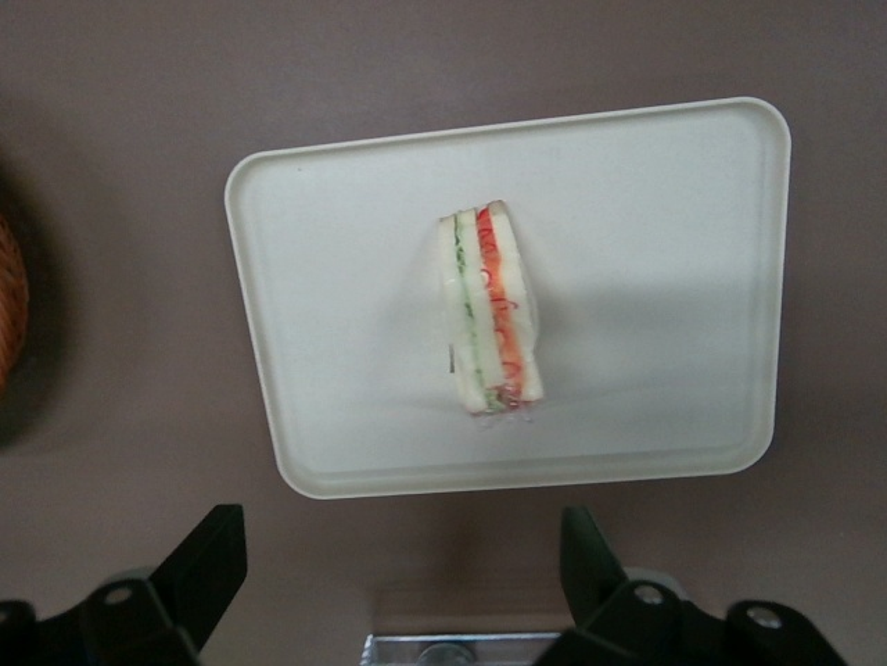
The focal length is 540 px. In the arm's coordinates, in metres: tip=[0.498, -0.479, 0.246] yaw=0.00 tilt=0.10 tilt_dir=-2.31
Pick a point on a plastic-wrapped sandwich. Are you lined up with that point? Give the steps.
Plastic-wrapped sandwich: at (491, 312)
Where the gripper would land: (450, 333)
Gap right in the picture ≈ 0.028 m
Gap up in the picture ≈ 0.028 m
Picture right, in the arm's axes = (cos(yaw), sin(yaw)) = (cos(0.00), sin(0.00)) = (1.000, 0.000)
Picture up, in the arm's axes = (-sin(yaw), cos(yaw)) = (0.000, 1.000)
Move = gap right * picture right + gap up * picture up = 0.028 * (1.000, 0.000) + 0.028 * (0.000, 1.000) = (0.028, 0.028) m
Goal = tip + move = (0.498, -0.479) + (0.028, 0.028) = (0.526, -0.451) m
Length of the move = sqrt(0.028^2 + 0.028^2) = 0.040 m
Lined up (within 0.02 m)? 0.040 >= 0.02, so no
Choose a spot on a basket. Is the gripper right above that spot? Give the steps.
Basket: at (14, 280)
Where the gripper would land: (450, 333)
Gap right in the picture ≈ -0.299 m
Gap up in the picture ≈ 0.044 m
Picture right, in the arm's axes = (cos(yaw), sin(yaw)) = (cos(0.00), sin(0.00)) = (1.000, 0.000)
Picture up, in the arm's axes = (-sin(yaw), cos(yaw)) = (0.000, 1.000)
Move = gap right * picture right + gap up * picture up = -0.299 * (1.000, 0.000) + 0.044 * (0.000, 1.000) = (-0.299, 0.044) m
Goal = tip + move = (0.498, -0.479) + (-0.299, 0.044) = (0.199, -0.435) m
Length of the move = sqrt((-0.299)^2 + 0.044^2) = 0.302 m
Lined up (within 0.02 m)? 0.302 >= 0.02, so no
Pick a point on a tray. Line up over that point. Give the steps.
Tray: at (647, 211)
Where the gripper would land: (450, 333)
Gap right in the picture ≈ 0.136 m
Gap up in the picture ≈ 0.087 m
Picture right, in the arm's axes = (cos(yaw), sin(yaw)) = (cos(0.00), sin(0.00)) = (1.000, 0.000)
Picture up, in the arm's axes = (-sin(yaw), cos(yaw)) = (0.000, 1.000)
Move = gap right * picture right + gap up * picture up = 0.136 * (1.000, 0.000) + 0.087 * (0.000, 1.000) = (0.136, 0.087) m
Goal = tip + move = (0.498, -0.479) + (0.136, 0.087) = (0.634, -0.392) m
Length of the move = sqrt(0.136^2 + 0.087^2) = 0.161 m
Already lined up (within 0.02 m)? 0.161 >= 0.02, so no
